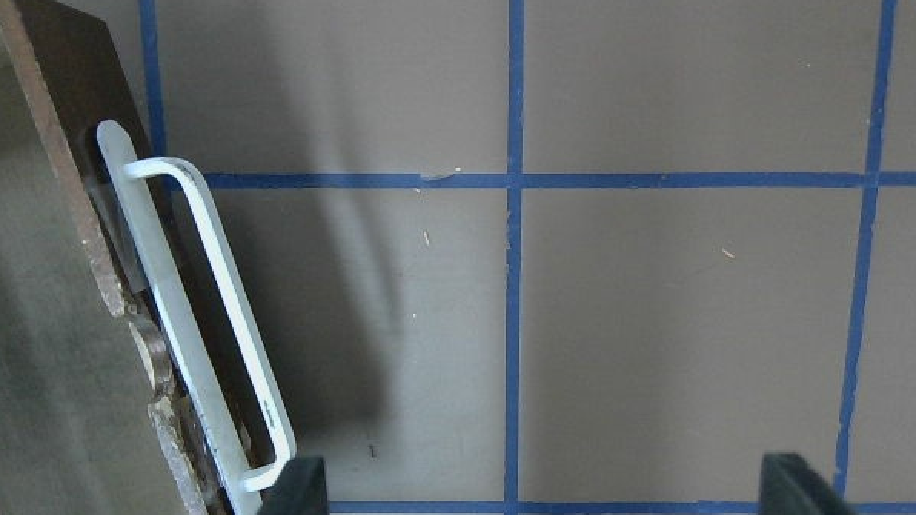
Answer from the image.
Q: Depth to the handle at x=128, y=171, please. No need to be exact.
A: 322 mm
Q: On which side, left or right, of the fingers is the handle at x=128, y=171?
A: left
Q: Does the hand have to go higher or lower in its camera image to point at the handle at x=128, y=171?
A: up
